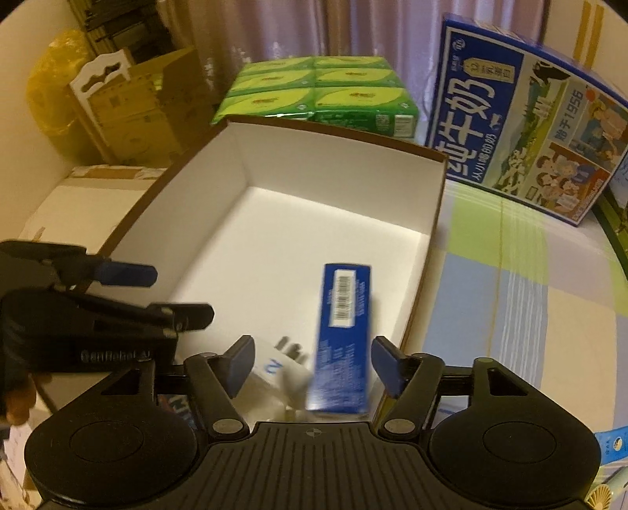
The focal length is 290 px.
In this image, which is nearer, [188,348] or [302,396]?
[302,396]

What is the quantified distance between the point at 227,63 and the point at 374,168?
147.0 cm

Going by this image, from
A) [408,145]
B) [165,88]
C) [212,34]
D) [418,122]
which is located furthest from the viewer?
[212,34]

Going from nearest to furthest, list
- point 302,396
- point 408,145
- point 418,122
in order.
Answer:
point 302,396, point 408,145, point 418,122

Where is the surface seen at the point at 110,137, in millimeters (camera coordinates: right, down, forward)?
(-807, -536, 871)

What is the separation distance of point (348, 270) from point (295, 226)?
0.133 meters

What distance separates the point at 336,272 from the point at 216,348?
14.4 cm

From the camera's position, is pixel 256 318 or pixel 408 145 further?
pixel 256 318

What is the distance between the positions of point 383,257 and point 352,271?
9.4 centimetres

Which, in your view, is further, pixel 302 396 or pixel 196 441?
pixel 302 396

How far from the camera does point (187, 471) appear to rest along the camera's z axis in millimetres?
42

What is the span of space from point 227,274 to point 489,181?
14.37 inches

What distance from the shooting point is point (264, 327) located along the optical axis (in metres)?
0.284

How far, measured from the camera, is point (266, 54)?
114.4 centimetres

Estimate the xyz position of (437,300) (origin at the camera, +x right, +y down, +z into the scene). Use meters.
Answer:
(0.128, 0.030, 0.285)

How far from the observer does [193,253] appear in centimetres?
32.8

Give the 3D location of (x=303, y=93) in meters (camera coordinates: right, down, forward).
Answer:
(-0.012, -0.239, 0.344)

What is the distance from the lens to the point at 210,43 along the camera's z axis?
1.122m

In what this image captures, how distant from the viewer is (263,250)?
33.2 cm

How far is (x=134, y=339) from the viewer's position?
10.4cm

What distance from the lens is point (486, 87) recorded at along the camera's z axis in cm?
23.7

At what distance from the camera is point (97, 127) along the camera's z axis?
840mm

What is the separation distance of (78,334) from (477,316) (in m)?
0.322
